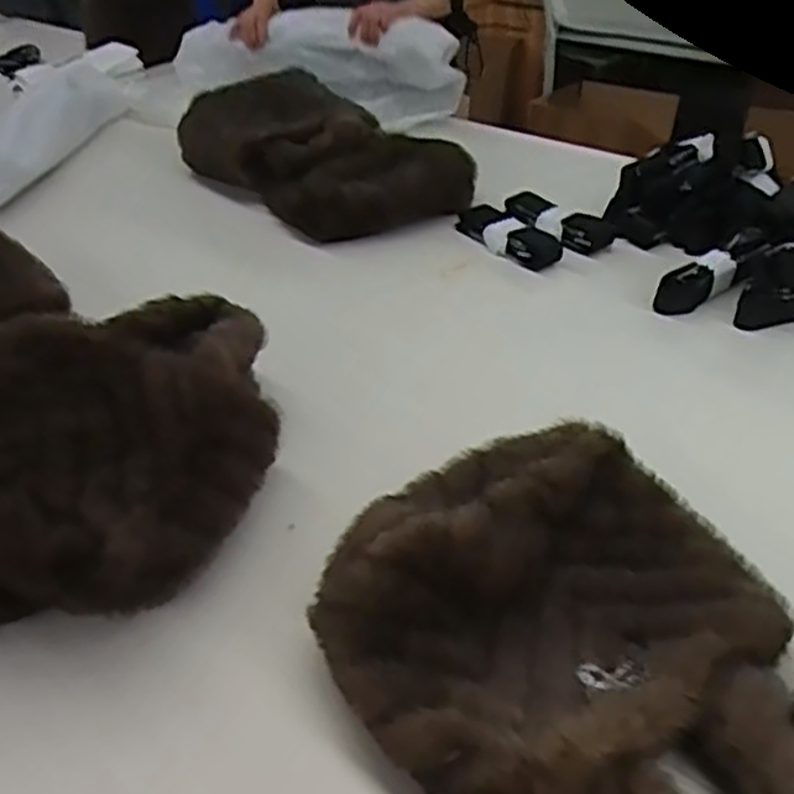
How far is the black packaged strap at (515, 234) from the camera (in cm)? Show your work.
Edges: (460, 213), (558, 261)
Real size ≈ 15.4 cm
Size in pixels = sqrt((558 - 460)^2 + (261 - 213)^2) = 109 px
Focal length ≈ 800 px
Distance = focal length * real size / size in pixels = 800 * 15.4 / 109 = 113.0 cm
